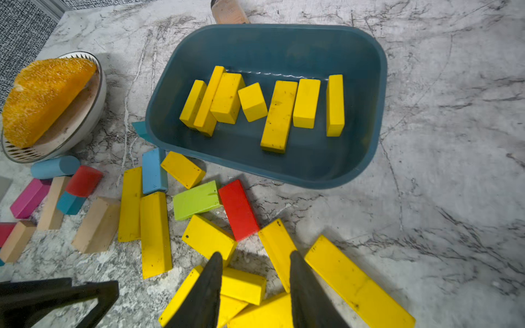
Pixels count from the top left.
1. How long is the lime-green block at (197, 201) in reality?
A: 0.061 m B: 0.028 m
A
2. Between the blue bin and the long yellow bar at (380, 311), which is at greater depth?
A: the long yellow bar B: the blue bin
B
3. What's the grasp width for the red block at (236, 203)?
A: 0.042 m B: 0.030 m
B
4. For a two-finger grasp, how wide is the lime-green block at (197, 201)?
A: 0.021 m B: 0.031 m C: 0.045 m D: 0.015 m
B
